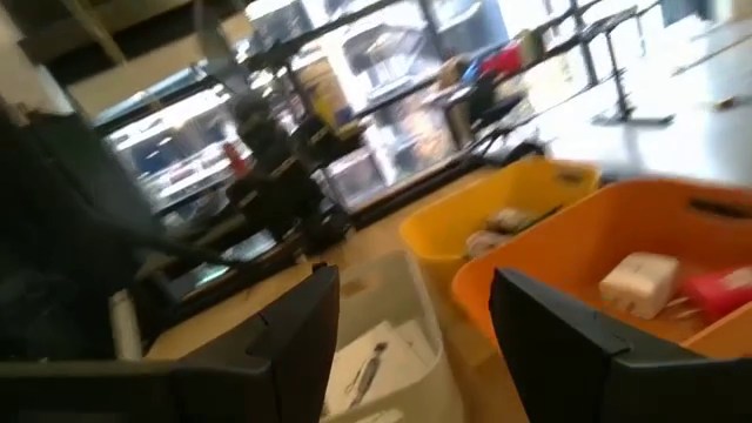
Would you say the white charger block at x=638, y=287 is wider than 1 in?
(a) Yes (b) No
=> a
